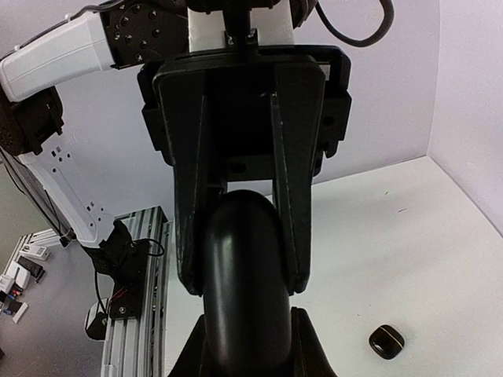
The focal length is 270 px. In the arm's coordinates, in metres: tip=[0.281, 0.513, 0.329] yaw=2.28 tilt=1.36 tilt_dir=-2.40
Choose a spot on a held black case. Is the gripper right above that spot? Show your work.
Held black case: pixel (244, 260)
Spot straight below the gripper: (244, 326)
Offset right in the picture ≈ 0.008 m
Offset up in the picture ≈ 0.002 m
Picture right, in the arm's axes = (cos(yaw), sin(yaw)) = (cos(2.28), sin(2.28)) = (-0.651, 0.759)
Picture up, in the arm's axes = (-sin(yaw), cos(yaw)) = (-0.759, -0.651)
Move = offset right × picture right + offset up × picture up = 0.008 × (-0.651, 0.759) + 0.002 × (-0.759, -0.651) = (-0.007, 0.005) m
New position = tip + move = (0.281, 0.513) + (-0.007, 0.005) = (0.274, 0.518) m
Length of the move = √((-0.007)² + 0.005²) = 0.009 m
Lined up (within 0.02 m)? 0.009 < 0.02, so yes
